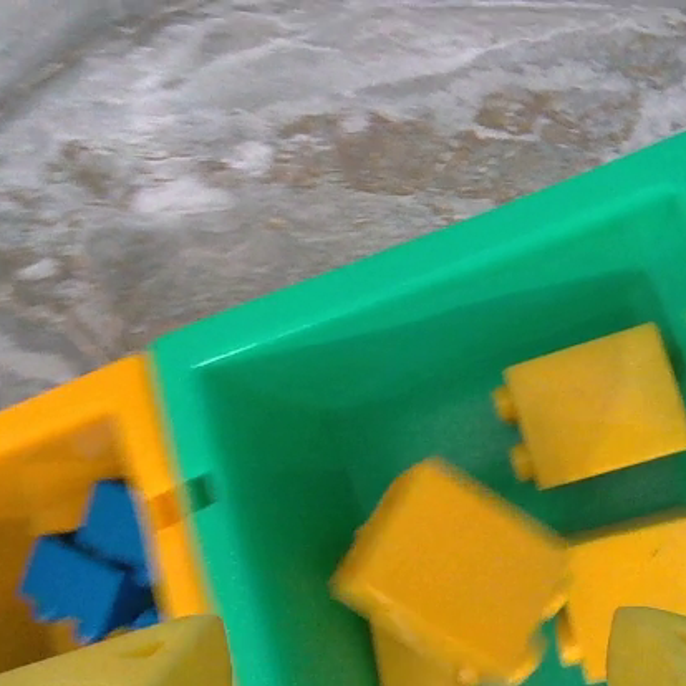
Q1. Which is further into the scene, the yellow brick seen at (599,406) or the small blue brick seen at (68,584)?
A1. small blue brick

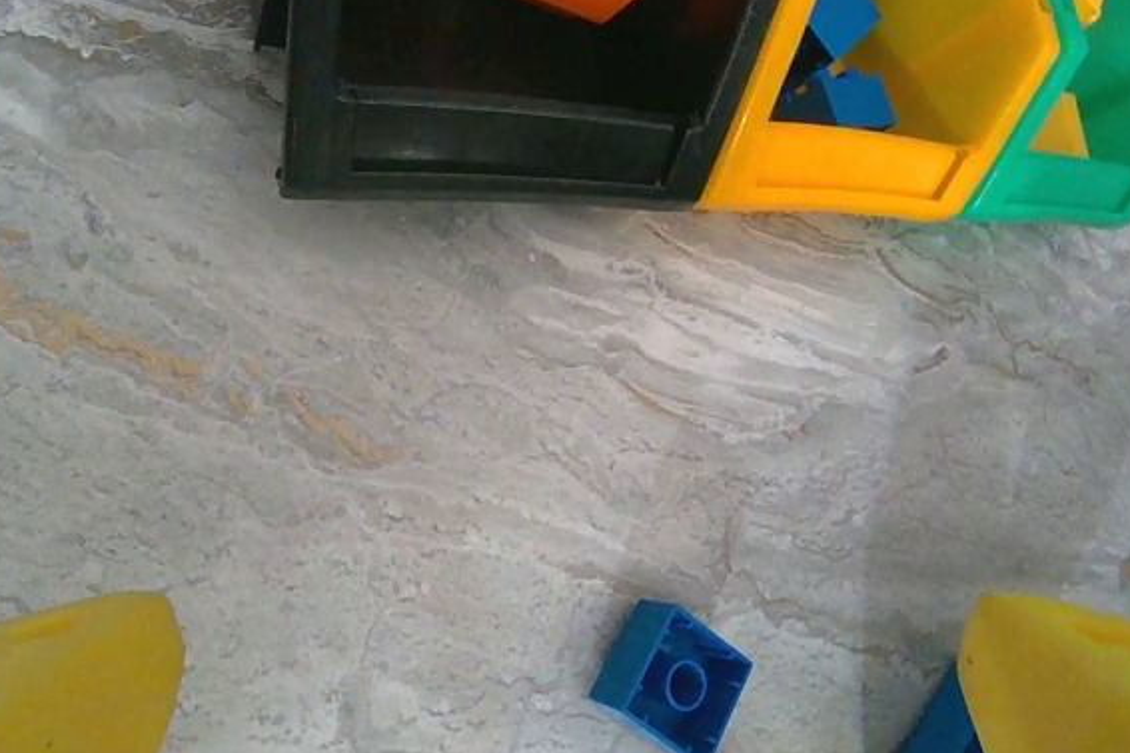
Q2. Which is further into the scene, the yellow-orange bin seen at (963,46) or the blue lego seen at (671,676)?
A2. yellow-orange bin

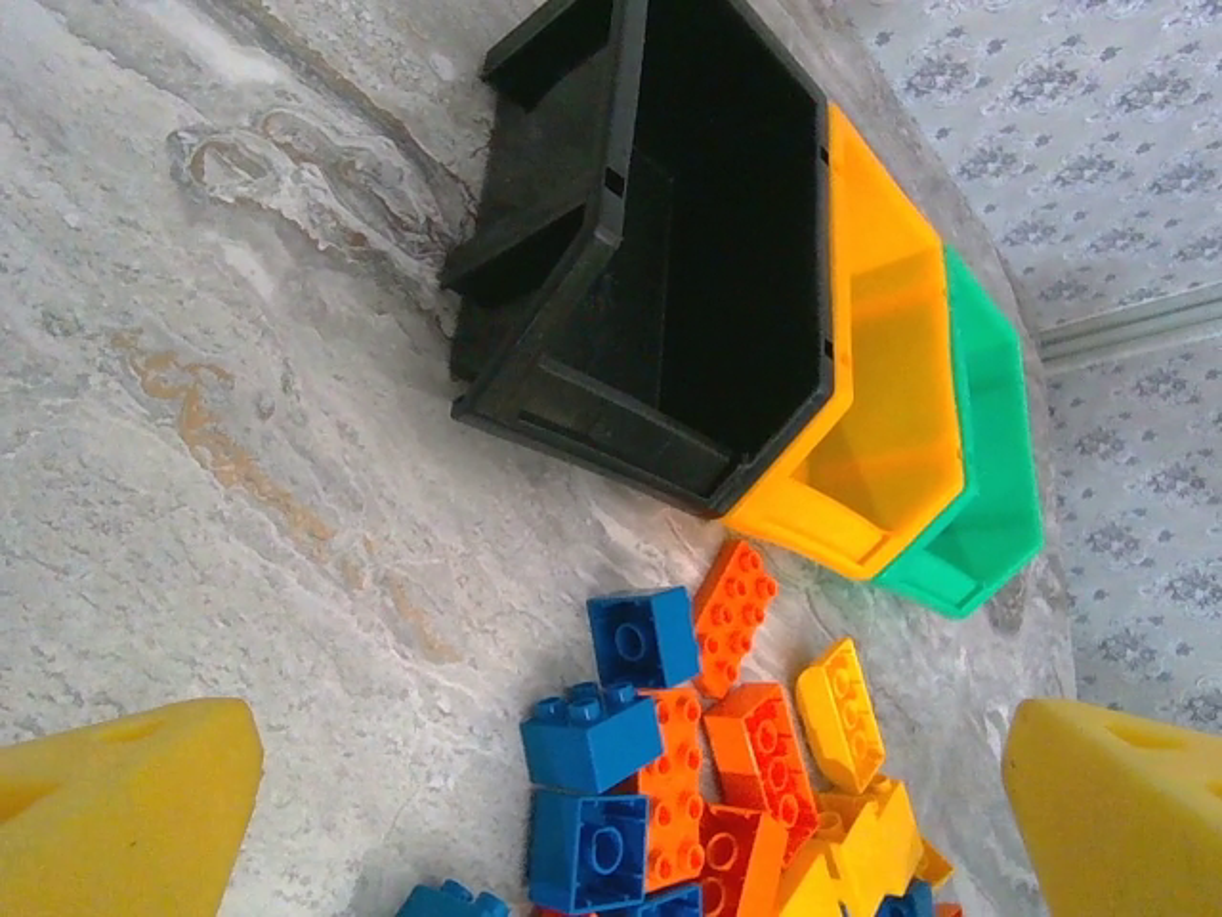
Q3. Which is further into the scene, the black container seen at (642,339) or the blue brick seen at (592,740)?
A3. black container

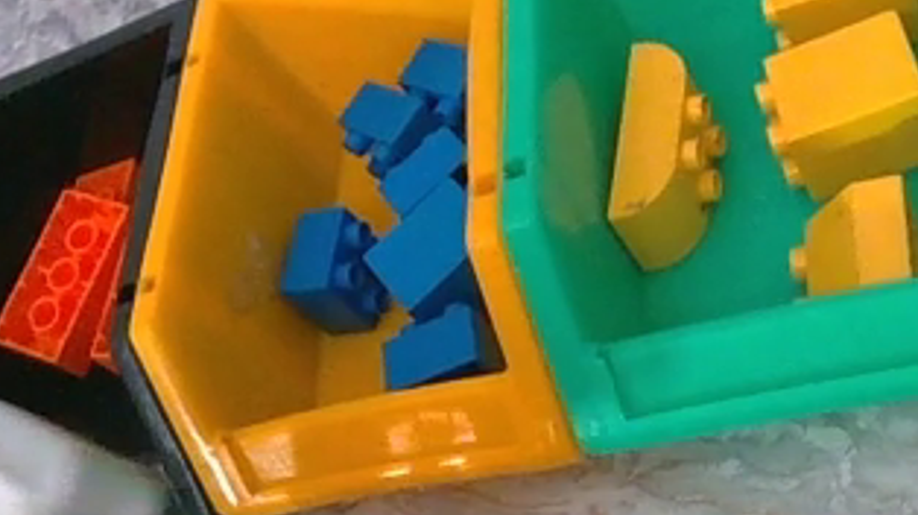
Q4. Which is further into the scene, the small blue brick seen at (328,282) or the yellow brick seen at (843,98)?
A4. small blue brick

